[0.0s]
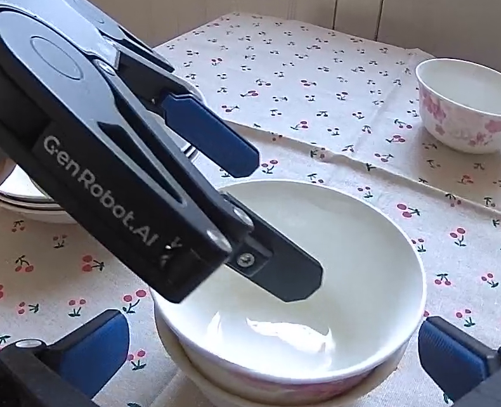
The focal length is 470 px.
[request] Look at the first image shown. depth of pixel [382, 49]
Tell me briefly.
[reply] 560 millimeters, roughly.
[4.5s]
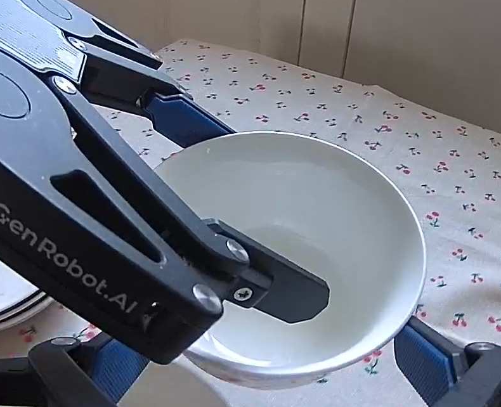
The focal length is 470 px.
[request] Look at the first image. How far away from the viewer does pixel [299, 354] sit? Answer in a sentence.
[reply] Its depth is about 178 millimeters.
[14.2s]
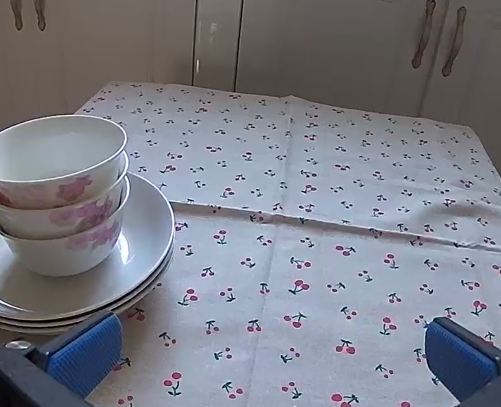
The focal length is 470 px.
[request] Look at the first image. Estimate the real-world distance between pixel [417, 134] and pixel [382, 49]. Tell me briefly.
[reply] Around 203 millimeters, point to point.
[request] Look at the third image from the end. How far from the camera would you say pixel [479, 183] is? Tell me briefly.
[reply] Close to 349 millimeters.
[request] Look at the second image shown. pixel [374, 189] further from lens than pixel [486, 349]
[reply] yes
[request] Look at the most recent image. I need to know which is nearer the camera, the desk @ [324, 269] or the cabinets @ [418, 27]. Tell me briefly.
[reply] Going with the desk.
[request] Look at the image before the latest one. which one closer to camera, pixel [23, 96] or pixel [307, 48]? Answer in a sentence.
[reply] Pixel [23, 96] is the nearer one.
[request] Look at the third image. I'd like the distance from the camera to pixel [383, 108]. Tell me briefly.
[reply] Around 914 millimeters.
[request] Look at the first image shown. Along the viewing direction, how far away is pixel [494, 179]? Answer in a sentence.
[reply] It's 355 millimeters away.
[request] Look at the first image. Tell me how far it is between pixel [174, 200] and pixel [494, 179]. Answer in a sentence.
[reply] I'd say 334 millimeters.
